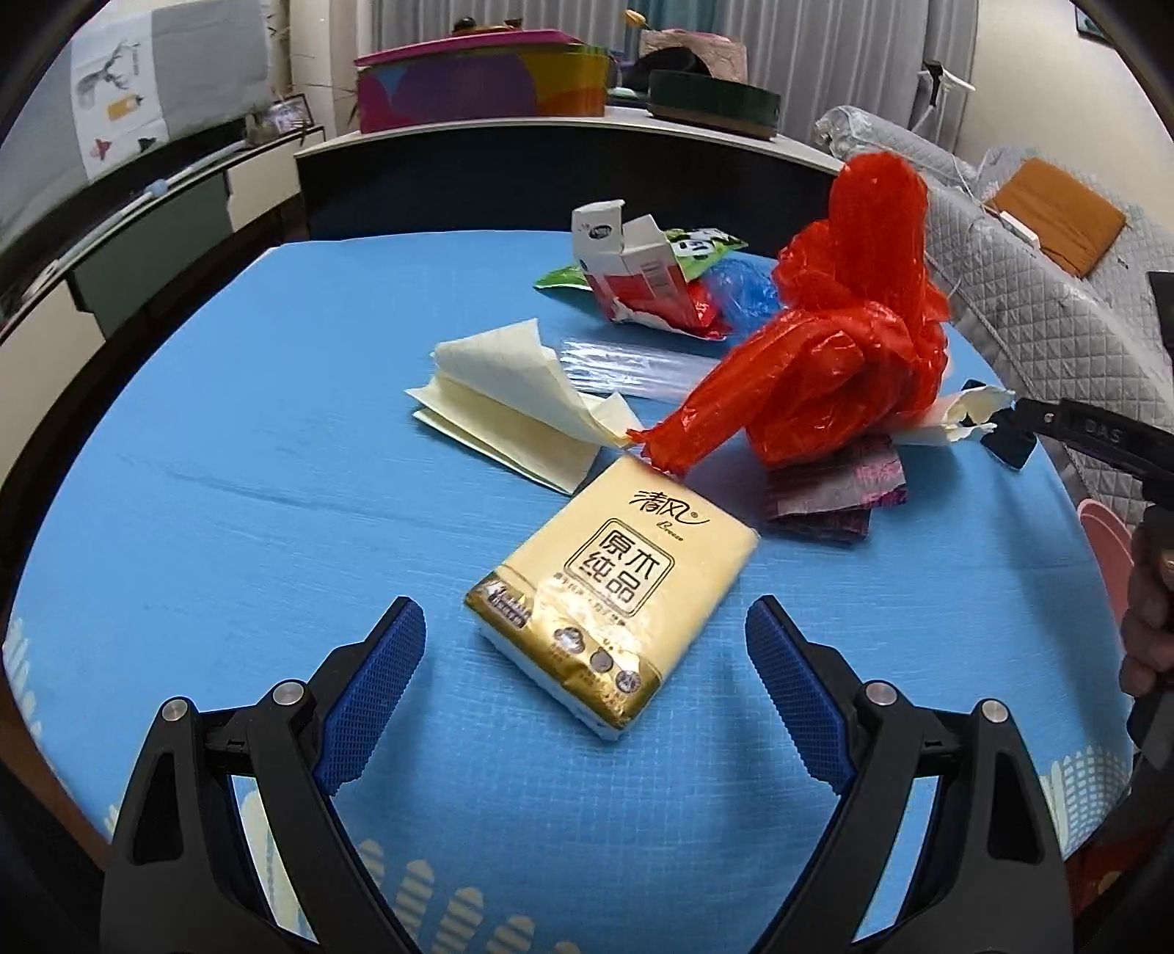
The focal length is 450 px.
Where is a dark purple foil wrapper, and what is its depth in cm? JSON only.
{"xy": [837, 492], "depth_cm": 14.5}
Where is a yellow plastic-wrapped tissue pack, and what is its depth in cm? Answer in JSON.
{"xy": [613, 588], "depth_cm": 11.4}
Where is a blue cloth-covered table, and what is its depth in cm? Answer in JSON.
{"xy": [221, 478], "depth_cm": 15.9}
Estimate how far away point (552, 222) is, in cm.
34.5
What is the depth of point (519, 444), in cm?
17.1
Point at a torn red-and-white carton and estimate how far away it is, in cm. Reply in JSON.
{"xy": [639, 272], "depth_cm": 19.9}
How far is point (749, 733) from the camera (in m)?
0.113
